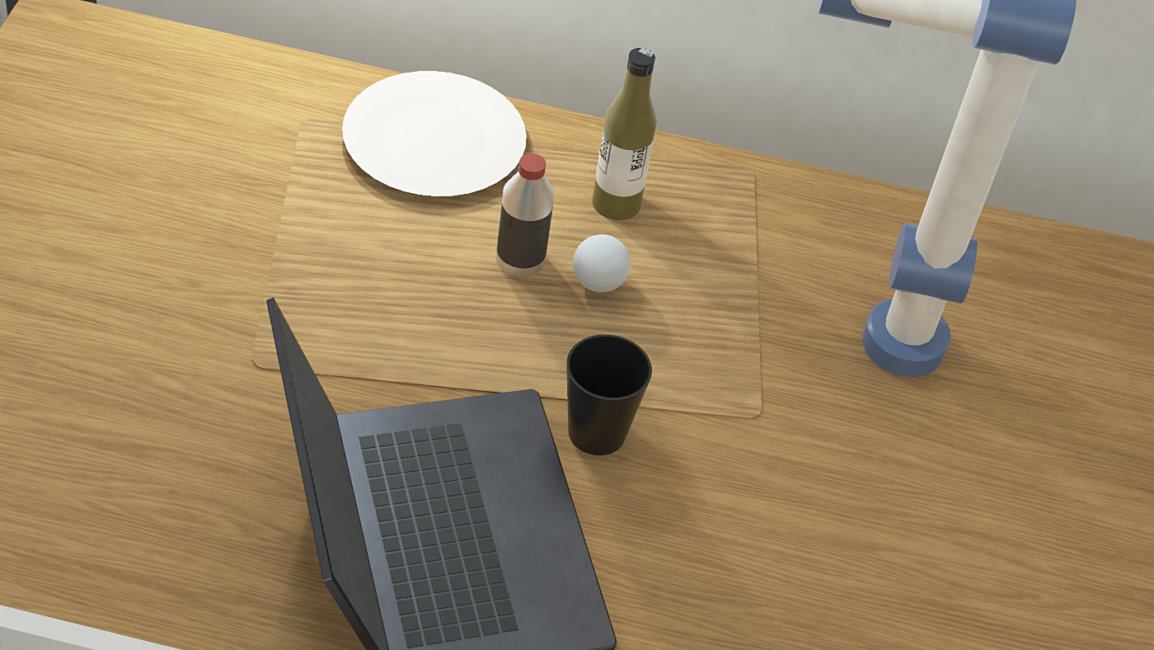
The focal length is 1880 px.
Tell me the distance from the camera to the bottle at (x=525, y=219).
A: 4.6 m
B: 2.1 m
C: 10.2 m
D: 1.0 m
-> B
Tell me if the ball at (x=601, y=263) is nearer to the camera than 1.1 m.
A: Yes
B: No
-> B
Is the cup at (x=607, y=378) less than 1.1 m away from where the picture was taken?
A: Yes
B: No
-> B
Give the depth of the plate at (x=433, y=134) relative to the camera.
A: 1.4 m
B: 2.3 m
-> B
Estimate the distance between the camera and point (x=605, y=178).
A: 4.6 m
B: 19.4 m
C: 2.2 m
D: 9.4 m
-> C
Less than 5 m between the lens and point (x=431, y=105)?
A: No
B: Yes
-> B
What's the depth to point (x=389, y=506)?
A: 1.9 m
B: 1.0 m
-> A
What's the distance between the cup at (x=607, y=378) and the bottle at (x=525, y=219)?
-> 0.2 m
